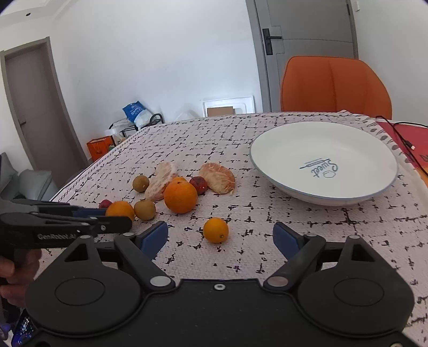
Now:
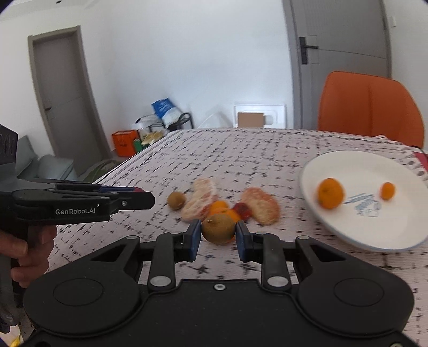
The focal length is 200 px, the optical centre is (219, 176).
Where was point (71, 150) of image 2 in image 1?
[48, 163]
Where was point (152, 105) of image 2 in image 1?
[124, 109]
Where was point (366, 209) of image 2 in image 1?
[322, 171]
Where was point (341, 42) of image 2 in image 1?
[305, 30]
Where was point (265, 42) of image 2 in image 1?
[229, 37]
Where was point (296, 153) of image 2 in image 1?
[254, 132]
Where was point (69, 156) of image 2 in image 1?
[47, 169]
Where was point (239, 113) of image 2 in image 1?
[208, 109]
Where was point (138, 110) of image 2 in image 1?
[111, 116]
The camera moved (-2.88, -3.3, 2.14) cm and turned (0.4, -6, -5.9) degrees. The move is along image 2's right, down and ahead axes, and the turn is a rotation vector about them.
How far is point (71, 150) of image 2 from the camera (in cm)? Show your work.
Match in image 1: (48, 163)
Lens distortion: too large to triangulate
Depth ≈ 203.2 cm
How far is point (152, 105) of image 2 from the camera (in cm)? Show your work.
Match in image 1: (124, 109)
Lens distortion: too large to triangulate
Depth ≈ 180.8 cm
